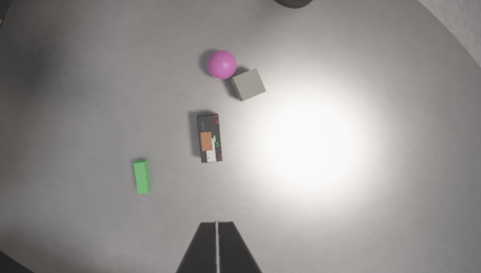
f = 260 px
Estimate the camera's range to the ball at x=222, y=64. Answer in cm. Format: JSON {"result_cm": 35}
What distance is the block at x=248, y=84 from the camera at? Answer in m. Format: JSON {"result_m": 0.36}
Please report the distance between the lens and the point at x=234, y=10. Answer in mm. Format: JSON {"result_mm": 382}
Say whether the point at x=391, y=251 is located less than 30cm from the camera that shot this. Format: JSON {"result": false}
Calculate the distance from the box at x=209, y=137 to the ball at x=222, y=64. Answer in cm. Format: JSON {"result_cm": 10}
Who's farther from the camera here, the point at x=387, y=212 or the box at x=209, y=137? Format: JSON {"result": "point at x=387, y=212"}
